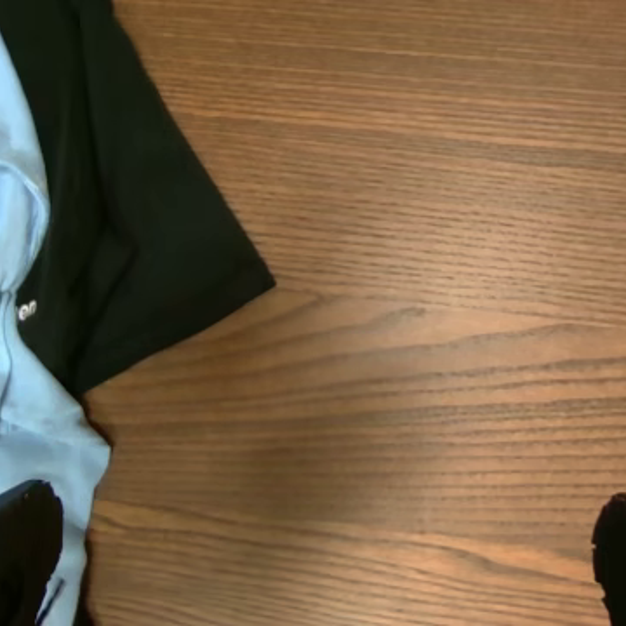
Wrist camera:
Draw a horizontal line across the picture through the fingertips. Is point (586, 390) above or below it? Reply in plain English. Point (586, 390) appears above the fingertips in the picture.
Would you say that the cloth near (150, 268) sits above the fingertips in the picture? Yes.
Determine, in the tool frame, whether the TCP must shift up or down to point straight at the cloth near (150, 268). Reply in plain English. To aim directly at the cloth near (150, 268), the end effector must shift, in its own frame, down.
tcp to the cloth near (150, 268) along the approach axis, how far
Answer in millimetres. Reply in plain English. The fingertips would draw level with the cloth near (150, 268) after a forward move of 208 mm.
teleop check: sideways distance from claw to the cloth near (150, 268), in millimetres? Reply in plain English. The arm's lateral step to align the jaws with the cloth near (150, 268) is 96 mm to the left.
